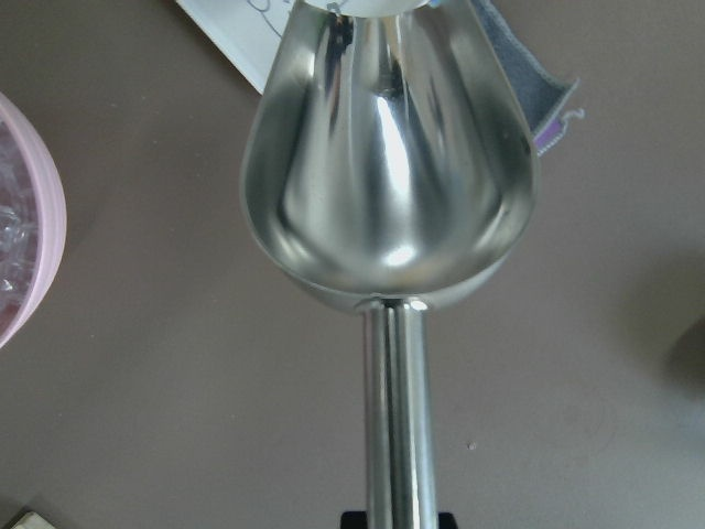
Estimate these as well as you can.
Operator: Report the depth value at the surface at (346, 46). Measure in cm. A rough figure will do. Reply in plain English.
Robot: The surface at (346, 46) is at a depth of 13 cm.
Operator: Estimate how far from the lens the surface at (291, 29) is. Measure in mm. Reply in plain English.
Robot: The surface at (291, 29) lies at roughly 138 mm from the camera.
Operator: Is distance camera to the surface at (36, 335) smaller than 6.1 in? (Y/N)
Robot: N
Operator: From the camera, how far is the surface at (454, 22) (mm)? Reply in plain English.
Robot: The surface at (454, 22) appears at a camera distance of 129 mm.
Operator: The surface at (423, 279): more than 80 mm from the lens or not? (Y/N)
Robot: Y
